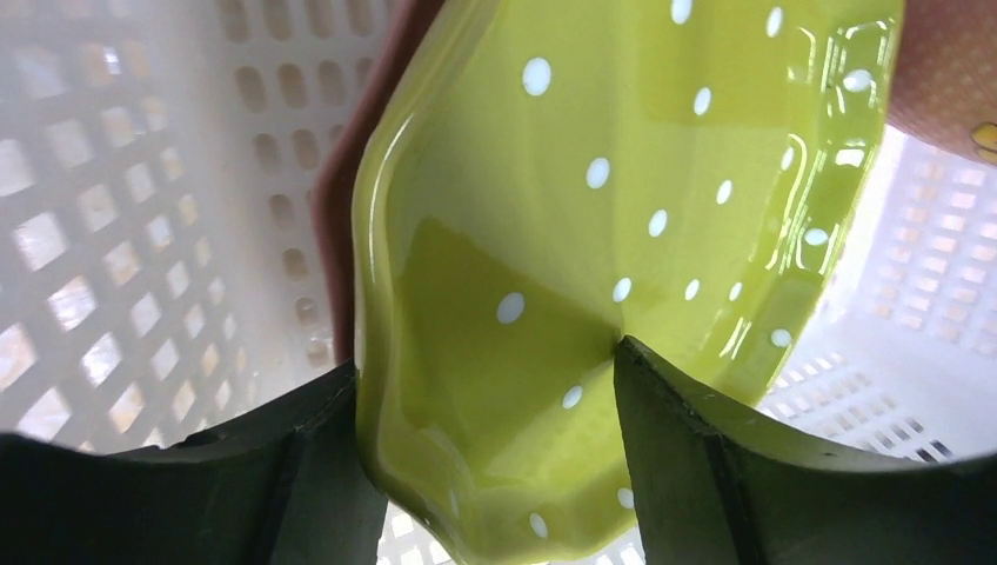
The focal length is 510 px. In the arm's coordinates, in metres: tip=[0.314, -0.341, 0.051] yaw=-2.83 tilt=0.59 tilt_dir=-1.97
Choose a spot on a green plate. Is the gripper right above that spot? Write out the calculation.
Green plate: at (621, 150)
Where the gripper would land: (507, 348)
Error right in the picture ≈ 0.028 m
Error up in the picture ≈ 0.057 m
Picture right, in the arm's axes = (cos(yaw), sin(yaw)) = (cos(-2.83), sin(-2.83)) = (-0.952, -0.307)
Picture up, in the arm's axes = (-sin(yaw), cos(yaw)) = (0.307, -0.952)
Move = error right × picture right + error up × picture up = 0.028 × (-0.952, -0.307) + 0.057 × (0.307, -0.952) = (-0.009, -0.063) m
Target = tip + move = (0.314, -0.341) + (-0.009, -0.063) = (0.305, -0.404) m
Length of the move = √((-0.009)² + (-0.063)²) = 0.064 m
Lined up (within 0.02 m)? 0.064 ≥ 0.02, so no
